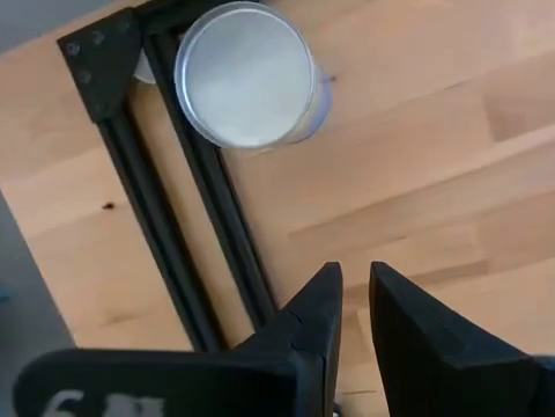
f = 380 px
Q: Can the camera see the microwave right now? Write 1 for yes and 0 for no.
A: 0
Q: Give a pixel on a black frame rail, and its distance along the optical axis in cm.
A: (219, 198), 28 cm
